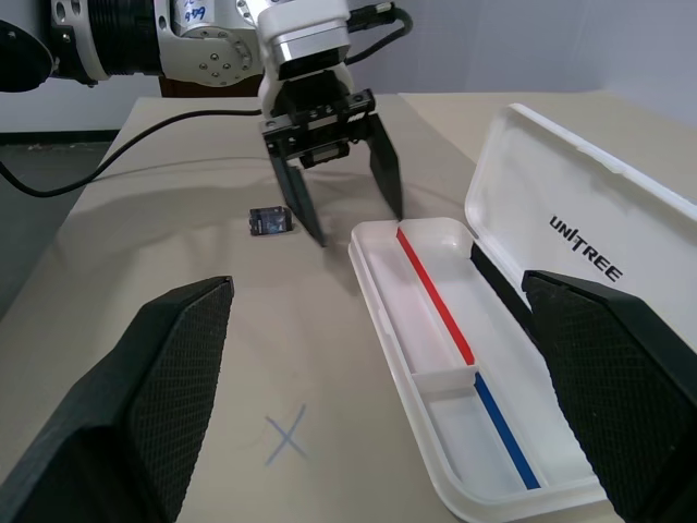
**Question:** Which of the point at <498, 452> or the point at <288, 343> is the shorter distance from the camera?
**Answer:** the point at <498, 452>

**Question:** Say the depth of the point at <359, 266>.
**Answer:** approximately 0.281 meters

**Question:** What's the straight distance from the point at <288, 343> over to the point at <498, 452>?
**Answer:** approximately 0.114 meters

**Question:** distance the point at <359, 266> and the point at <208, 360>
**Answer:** approximately 0.202 meters

